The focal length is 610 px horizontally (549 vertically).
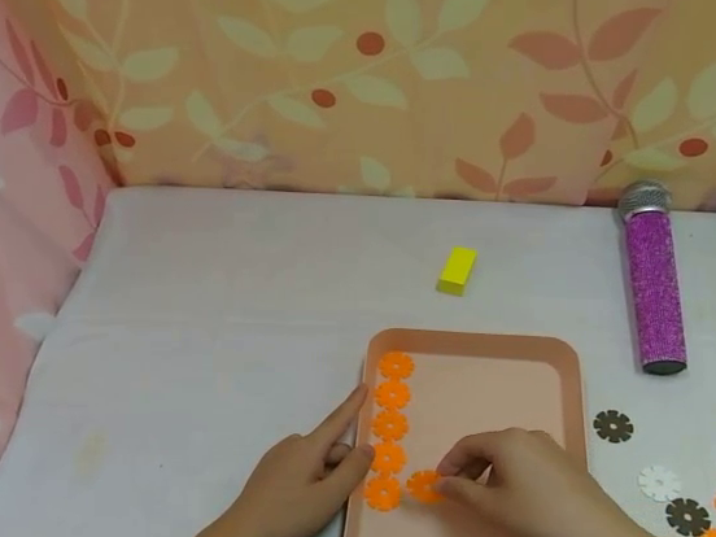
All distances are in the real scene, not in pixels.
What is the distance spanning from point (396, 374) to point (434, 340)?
5.1 cm

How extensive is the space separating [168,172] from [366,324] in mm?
318

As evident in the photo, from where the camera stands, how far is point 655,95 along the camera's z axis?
23.18 inches

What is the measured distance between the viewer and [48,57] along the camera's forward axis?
0.612 m

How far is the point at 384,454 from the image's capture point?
0.516 metres

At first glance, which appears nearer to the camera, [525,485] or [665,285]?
[525,485]

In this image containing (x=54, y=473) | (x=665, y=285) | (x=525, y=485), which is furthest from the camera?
(x=665, y=285)

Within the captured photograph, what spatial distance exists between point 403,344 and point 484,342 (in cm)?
7.4

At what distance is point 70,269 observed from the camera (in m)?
0.632

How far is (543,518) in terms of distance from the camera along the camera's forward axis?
36.3 centimetres

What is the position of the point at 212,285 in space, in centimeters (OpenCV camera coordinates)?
(-15.7, 2.1, 65.1)

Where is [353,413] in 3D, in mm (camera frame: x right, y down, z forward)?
(-3, 132, 489)

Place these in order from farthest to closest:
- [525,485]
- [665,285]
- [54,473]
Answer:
[665,285]
[54,473]
[525,485]

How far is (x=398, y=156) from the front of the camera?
2.201 ft

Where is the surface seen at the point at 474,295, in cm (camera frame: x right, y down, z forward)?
(12.0, 3.2, 63.0)

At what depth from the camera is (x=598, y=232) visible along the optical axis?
0.679m

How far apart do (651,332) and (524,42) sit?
302 millimetres

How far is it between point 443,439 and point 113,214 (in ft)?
1.516

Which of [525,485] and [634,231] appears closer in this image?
[525,485]

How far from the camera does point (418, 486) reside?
0.446 m

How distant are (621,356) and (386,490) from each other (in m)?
0.266

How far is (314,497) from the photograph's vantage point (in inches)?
17.12
